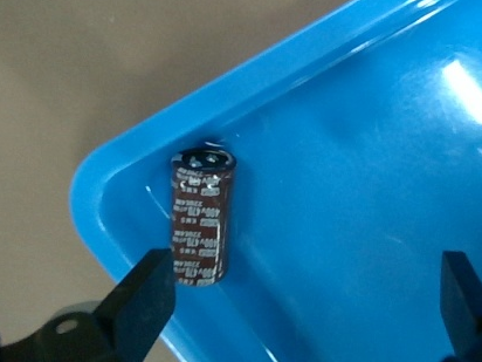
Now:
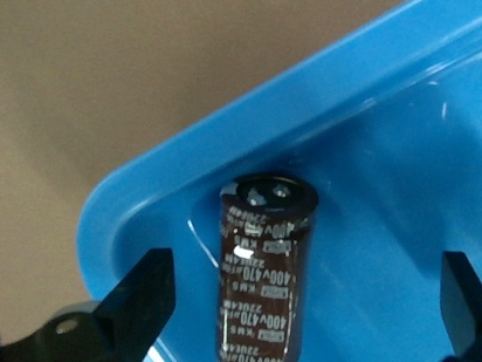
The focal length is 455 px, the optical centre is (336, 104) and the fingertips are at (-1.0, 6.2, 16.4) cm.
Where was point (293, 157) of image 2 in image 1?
[219, 138]
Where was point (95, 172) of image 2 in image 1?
[81, 150]
